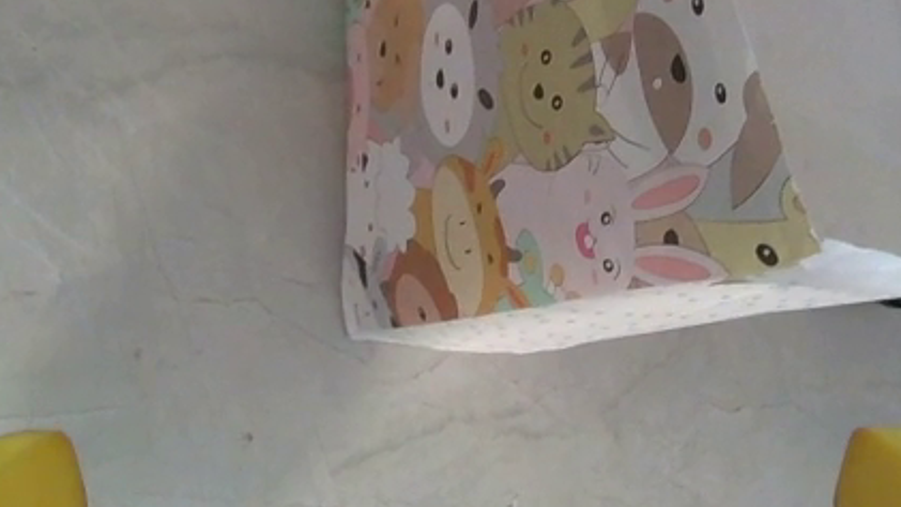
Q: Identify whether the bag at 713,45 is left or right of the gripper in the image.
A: Right.
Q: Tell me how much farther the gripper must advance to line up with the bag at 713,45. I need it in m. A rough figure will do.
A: 0.11 m.
